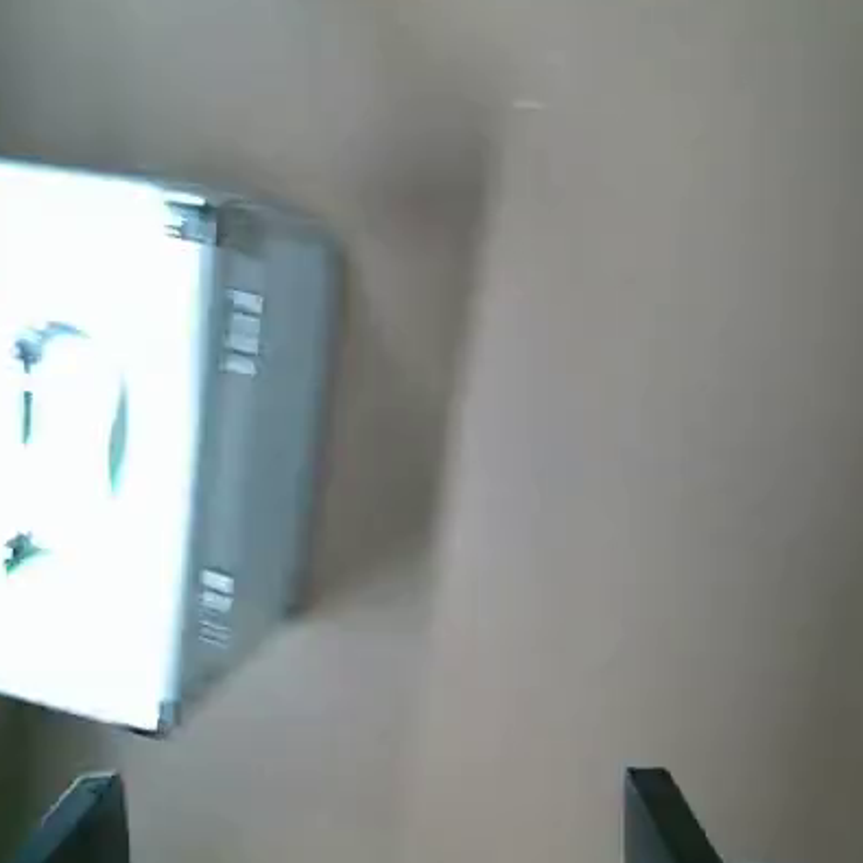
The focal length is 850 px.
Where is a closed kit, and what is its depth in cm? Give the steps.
Position in the image: (86, 433)
Edges: (48, 707), (124, 177)
Apparent span = √((124 - 48)² + (707 - 177)²) = 535 px
True span ≈ 24.4 cm
Depth = focal length × true span / apparent span = 850 × 24.4 / 535 = 38.8 cm
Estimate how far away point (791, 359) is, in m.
0.45
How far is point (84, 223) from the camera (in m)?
0.35
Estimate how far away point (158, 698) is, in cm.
38.6
